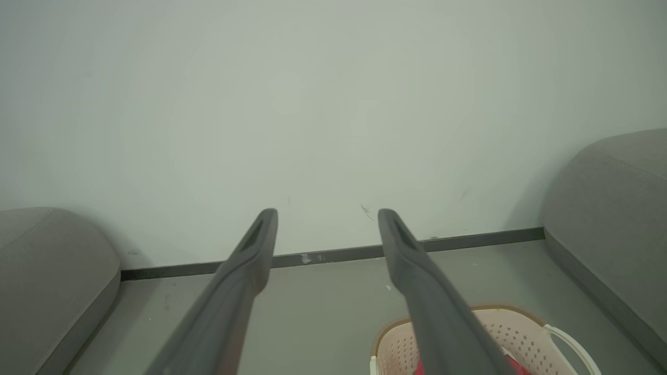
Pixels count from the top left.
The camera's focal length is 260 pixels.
Find the depth of point (x=407, y=55).
A. 83.1 cm B. 49.8 cm
B
Checking: how far is point (x=66, y=304) from my camera right now?
A. 90.9 cm B. 50.8 cm
B
Not the pixel distance, the real one: how far is point (x=407, y=55) from point (x=326, y=92)?
A. 17.6 cm B. 11.0 cm
A
Estimate depth: point (x=326, y=92).
A. 85.5 cm B. 53.5 cm C. 33.4 cm D. 136.8 cm
B
